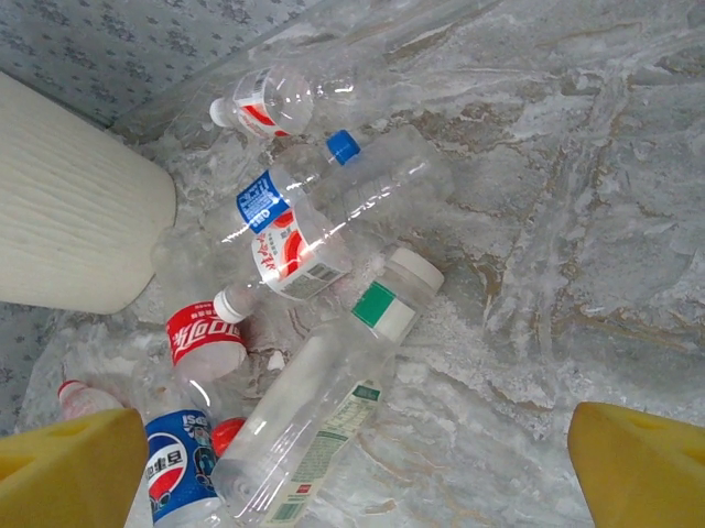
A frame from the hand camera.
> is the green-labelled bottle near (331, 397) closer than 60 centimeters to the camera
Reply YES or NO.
YES.
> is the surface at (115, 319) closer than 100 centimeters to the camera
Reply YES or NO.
YES.
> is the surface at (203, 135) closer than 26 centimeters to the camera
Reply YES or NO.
NO.
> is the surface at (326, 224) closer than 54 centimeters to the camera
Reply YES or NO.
YES.
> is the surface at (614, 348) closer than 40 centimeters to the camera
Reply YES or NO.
YES.
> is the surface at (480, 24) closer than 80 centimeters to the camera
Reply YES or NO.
YES.
